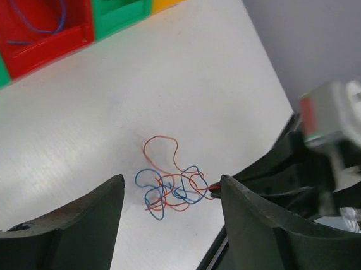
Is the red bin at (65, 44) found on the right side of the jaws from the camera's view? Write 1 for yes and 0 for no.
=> 0
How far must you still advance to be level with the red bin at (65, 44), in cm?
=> Roughly 20.7 cm.
